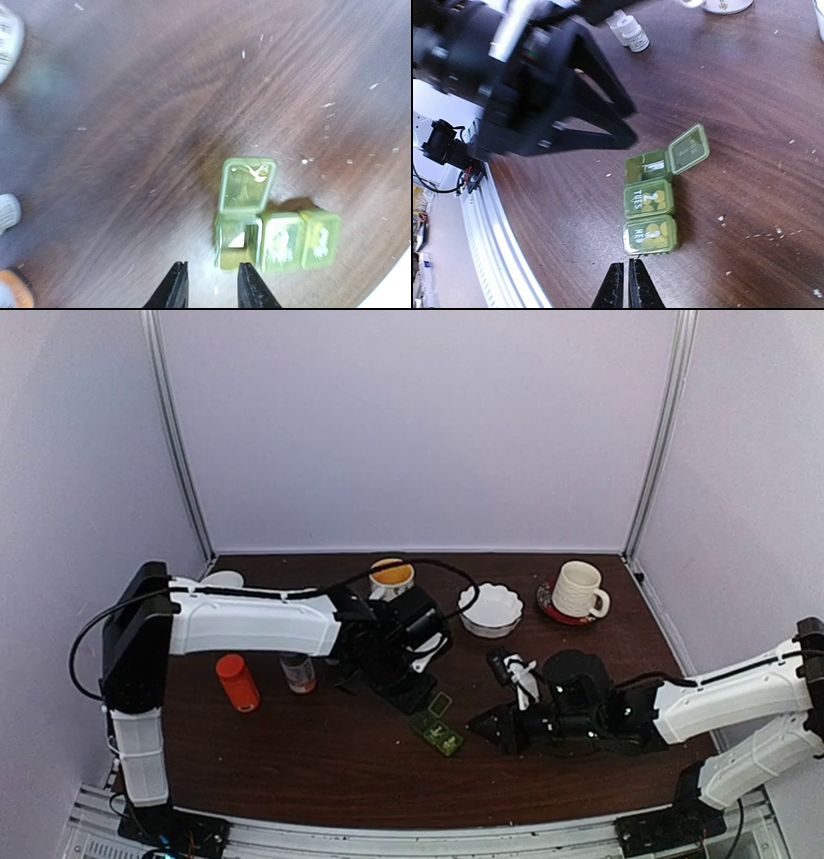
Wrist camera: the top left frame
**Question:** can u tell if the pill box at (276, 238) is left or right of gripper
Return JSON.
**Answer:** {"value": "right"}

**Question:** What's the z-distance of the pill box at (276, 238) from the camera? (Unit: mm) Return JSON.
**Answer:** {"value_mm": 128}

